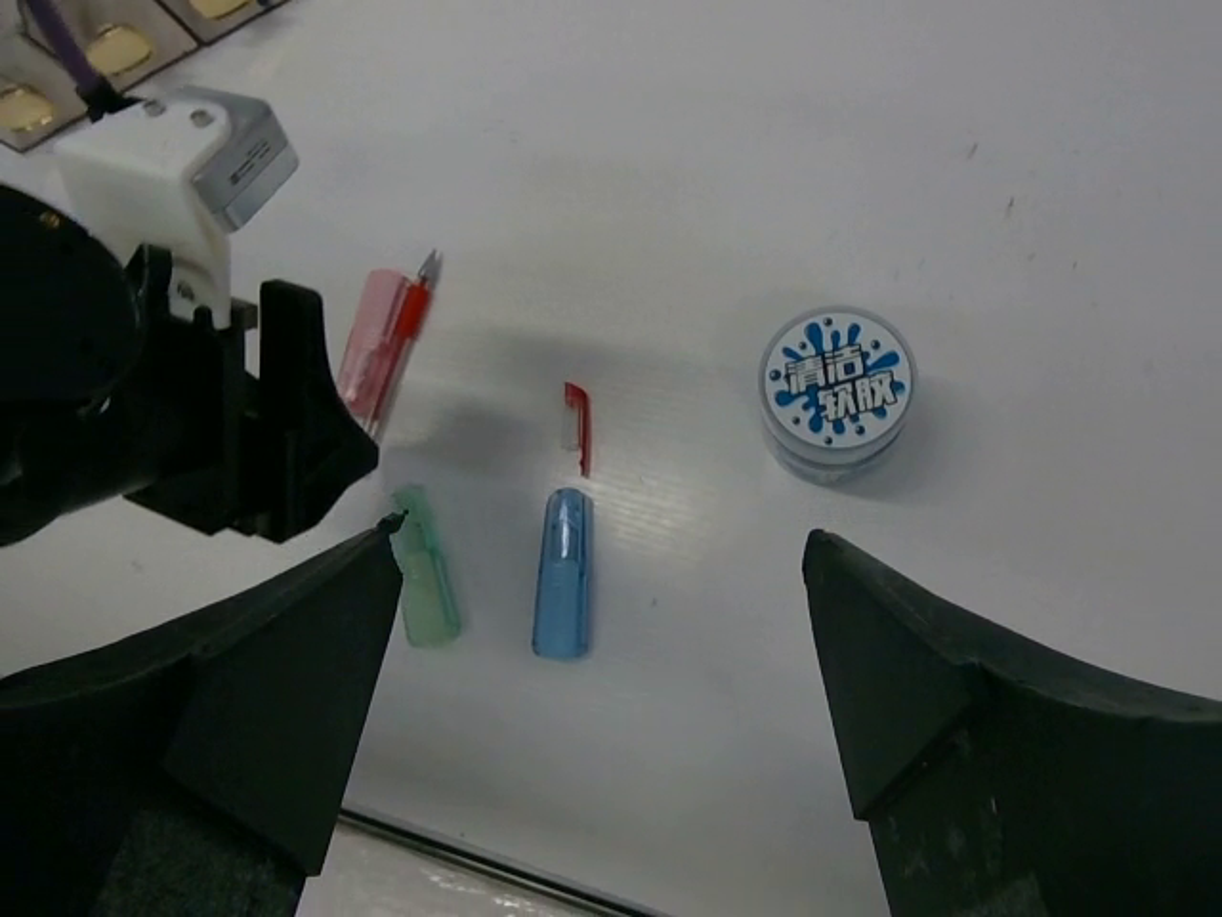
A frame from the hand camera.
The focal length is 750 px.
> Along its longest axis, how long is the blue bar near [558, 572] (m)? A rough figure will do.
around 0.08 meters
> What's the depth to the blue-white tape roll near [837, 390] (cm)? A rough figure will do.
around 30 centimeters
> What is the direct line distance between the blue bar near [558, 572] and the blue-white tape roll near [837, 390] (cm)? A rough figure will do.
around 16 centimeters
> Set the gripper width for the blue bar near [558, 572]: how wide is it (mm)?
around 25 millimeters
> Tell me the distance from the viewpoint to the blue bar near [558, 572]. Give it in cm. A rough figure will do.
around 37 centimeters
